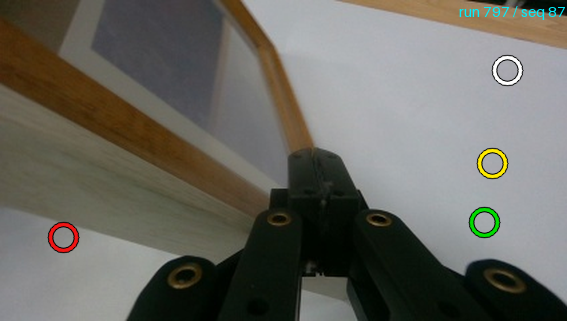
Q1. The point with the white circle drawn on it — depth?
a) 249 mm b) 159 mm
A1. a

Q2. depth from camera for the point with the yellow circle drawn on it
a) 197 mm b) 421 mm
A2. a

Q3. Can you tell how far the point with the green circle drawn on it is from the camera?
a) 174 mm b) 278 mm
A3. a

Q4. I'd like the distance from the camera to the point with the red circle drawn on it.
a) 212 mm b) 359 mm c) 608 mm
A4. a

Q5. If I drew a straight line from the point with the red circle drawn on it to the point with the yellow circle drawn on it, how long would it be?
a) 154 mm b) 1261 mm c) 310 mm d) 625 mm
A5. c

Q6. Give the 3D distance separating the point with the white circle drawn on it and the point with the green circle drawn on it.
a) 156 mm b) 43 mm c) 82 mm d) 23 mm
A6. a

